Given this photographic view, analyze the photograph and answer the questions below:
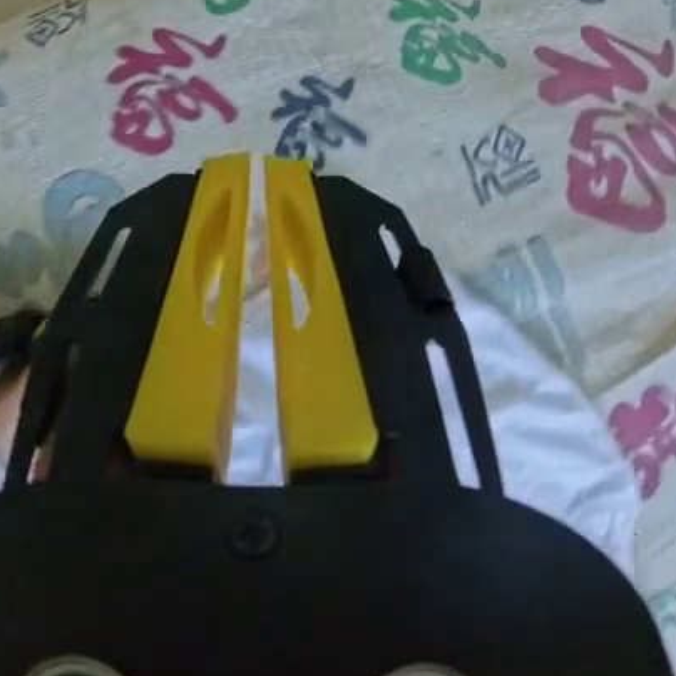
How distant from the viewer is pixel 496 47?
398mm

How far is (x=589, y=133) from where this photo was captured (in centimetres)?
41.8

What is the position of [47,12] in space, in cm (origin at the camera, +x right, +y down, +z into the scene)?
(-30.2, -31.9, 34.1)

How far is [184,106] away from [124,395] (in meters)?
0.389

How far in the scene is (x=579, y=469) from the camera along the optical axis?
0.437 m

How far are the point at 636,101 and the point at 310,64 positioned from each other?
36.8 centimetres

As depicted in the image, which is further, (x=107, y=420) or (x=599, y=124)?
(x=599, y=124)

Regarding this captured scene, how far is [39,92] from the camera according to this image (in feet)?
1.153

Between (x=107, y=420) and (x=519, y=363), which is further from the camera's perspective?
(x=519, y=363)

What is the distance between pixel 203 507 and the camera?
5.6 centimetres

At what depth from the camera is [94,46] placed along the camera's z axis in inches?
13.86

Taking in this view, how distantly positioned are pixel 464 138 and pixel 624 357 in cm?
27.2

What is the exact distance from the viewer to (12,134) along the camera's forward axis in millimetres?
353

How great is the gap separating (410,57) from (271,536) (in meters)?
0.441

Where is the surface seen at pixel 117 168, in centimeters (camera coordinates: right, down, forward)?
(-20.0, -14.6, 37.5)

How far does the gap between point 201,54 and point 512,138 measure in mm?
311

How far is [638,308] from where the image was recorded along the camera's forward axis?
443 mm

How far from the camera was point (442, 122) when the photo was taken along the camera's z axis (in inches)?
15.67

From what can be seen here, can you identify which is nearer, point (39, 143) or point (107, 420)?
point (107, 420)

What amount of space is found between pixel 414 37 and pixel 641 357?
1.293ft

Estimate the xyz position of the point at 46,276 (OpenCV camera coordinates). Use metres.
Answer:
(-0.264, -0.041, 0.378)
